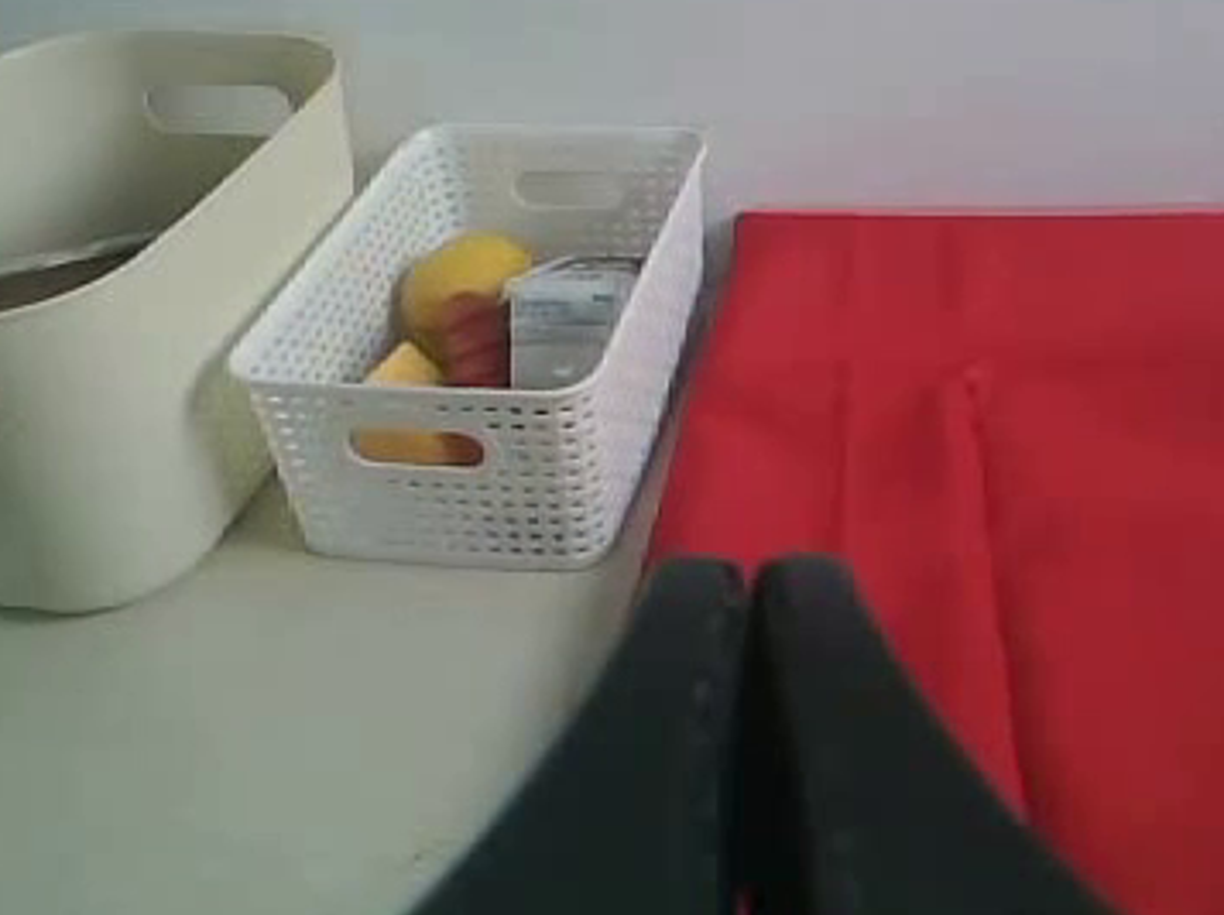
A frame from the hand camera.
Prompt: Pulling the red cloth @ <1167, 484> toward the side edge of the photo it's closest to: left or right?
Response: right

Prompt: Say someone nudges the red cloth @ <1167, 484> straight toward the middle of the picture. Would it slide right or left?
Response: left

